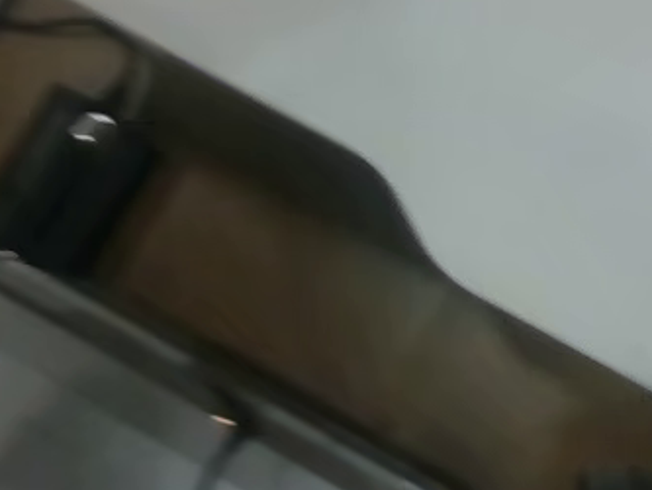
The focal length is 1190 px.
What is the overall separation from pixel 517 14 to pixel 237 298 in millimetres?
972

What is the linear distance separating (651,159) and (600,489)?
0.325m

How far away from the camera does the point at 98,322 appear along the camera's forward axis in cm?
92.2

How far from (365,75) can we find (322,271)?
922 mm

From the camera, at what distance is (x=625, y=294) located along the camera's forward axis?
1.383 feet

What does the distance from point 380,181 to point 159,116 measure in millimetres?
1011

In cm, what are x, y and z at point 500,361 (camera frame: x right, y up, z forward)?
(19.3, -13.0, 131.0)

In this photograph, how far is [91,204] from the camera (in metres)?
1.404

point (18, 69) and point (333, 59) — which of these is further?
point (18, 69)

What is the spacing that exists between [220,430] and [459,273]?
1.227 feet

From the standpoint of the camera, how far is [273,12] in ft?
1.491

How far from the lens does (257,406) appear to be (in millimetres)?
906

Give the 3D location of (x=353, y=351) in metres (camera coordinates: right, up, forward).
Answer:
(0.031, -0.121, 1.346)

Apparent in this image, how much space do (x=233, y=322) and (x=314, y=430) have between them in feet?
1.582

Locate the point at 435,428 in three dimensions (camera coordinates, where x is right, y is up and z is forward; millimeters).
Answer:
(122, -204, 1317)

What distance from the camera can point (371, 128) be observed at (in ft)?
1.456

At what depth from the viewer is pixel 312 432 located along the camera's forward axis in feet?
2.993

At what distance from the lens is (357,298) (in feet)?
4.432

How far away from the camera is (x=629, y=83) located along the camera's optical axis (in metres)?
0.428

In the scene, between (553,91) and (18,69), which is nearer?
(553,91)

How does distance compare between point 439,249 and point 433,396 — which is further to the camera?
point 433,396
